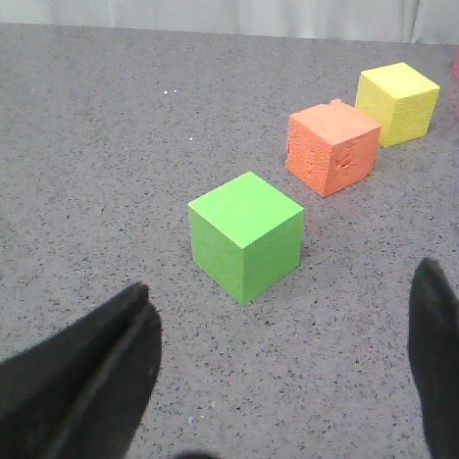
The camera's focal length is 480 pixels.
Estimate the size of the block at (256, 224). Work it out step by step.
Real size ≈ 8.7 cm
Edges: (200, 265), (291, 200)
Size in pixels = √((291 - 200)² + (265 - 200)²) = 112 px
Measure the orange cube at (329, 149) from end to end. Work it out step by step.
Real size ≈ 9.4 cm
Edges: (321, 195), (339, 100)
Size in pixels = √((339 - 321)² + (195 - 100)²) = 97 px
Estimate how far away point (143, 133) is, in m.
0.51
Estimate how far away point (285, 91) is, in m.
0.60
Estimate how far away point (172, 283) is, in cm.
36.7
